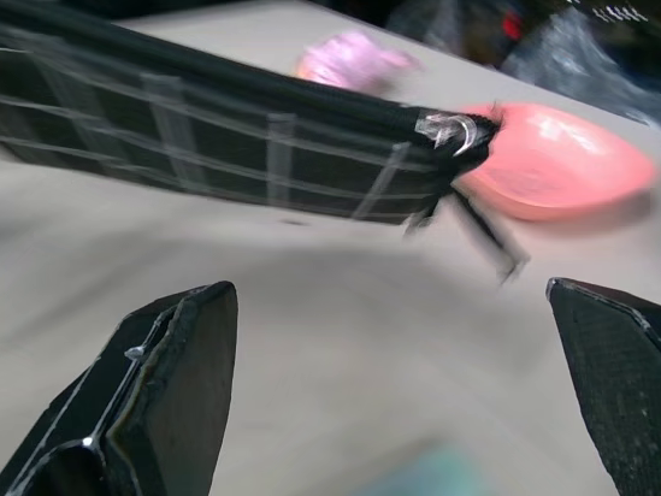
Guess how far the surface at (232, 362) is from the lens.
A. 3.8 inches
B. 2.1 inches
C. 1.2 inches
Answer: A
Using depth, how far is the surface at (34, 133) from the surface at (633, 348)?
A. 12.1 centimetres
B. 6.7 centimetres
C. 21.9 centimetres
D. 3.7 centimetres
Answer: C
